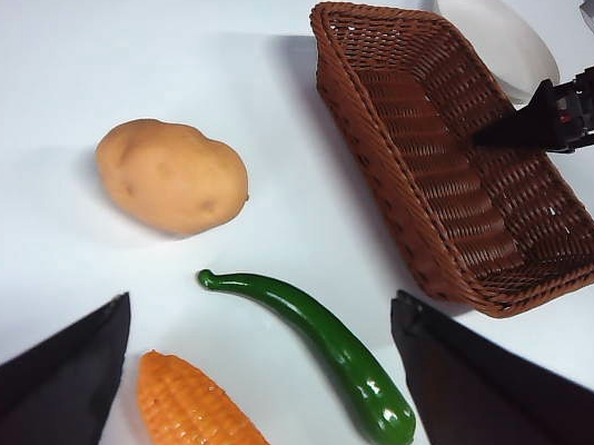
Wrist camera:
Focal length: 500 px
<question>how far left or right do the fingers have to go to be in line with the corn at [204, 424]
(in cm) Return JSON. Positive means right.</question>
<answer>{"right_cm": -2.6}</answer>
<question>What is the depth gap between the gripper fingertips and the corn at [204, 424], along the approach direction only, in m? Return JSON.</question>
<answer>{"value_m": 0.066}</answer>
